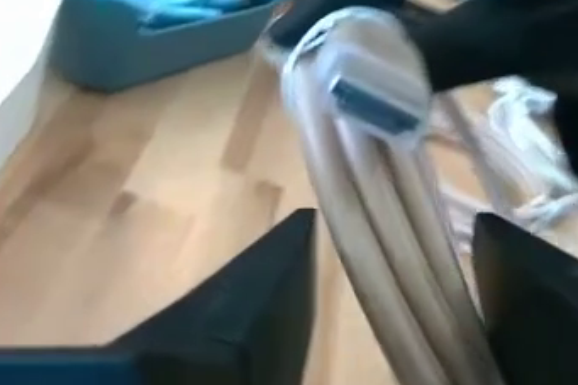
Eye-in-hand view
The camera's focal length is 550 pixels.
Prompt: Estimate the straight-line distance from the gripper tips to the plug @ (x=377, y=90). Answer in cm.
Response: I estimate 3.3 centimeters.

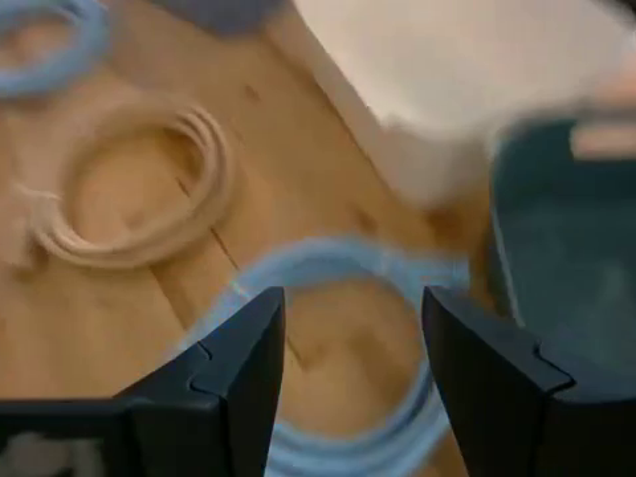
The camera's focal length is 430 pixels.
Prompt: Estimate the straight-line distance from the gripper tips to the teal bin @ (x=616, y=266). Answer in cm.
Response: I estimate 20.6 centimeters.

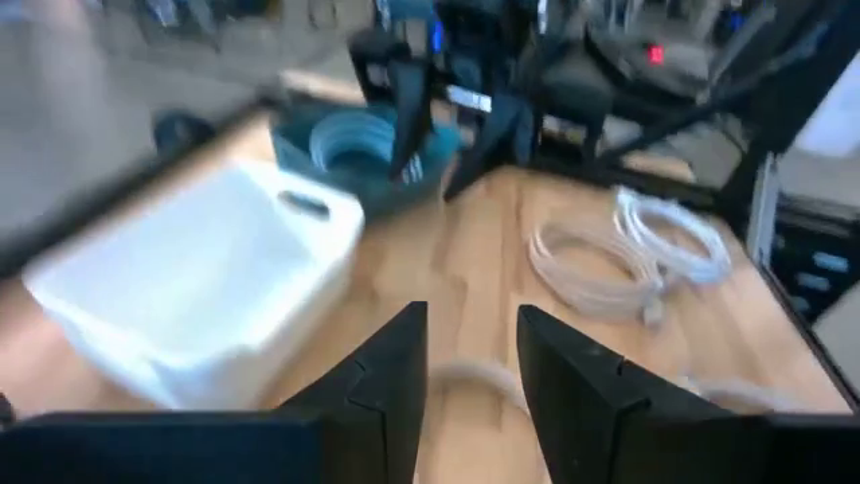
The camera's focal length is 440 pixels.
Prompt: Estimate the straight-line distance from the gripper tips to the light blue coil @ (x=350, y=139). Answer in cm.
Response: I estimate 42.7 centimeters.

